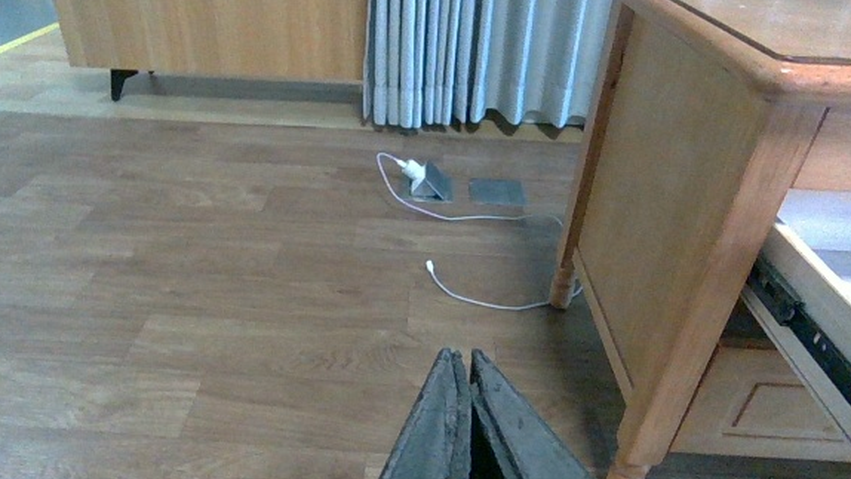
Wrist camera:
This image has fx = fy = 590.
Query: The drawer near (829,292) sideways from the fingers: how far, in inches? Round it.
Result: right: 11 inches
